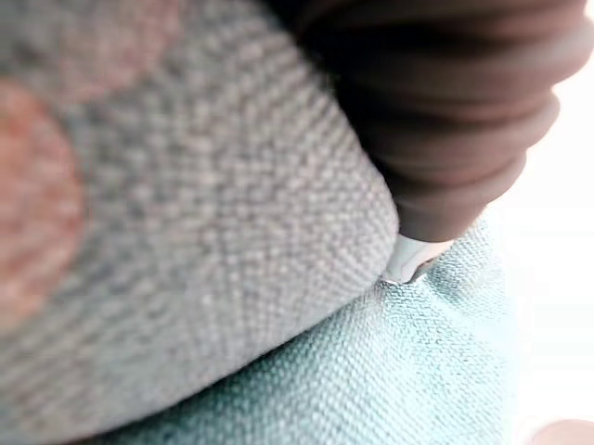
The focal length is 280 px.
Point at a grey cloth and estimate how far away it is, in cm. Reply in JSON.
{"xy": [242, 218], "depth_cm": 5.3}
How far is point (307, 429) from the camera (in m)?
0.06
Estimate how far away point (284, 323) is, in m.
0.07
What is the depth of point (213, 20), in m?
0.04
